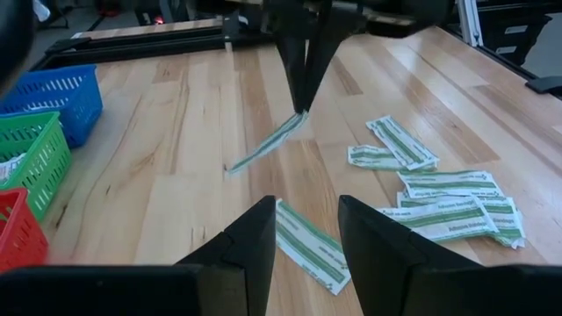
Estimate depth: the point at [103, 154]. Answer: ~32.2 cm.
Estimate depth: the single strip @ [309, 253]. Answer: ~22.0 cm.
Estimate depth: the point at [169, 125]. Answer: ~35.4 cm.
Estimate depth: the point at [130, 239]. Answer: ~23.9 cm.
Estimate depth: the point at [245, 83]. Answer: ~42.4 cm.
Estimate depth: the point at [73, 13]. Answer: ~345.9 cm.
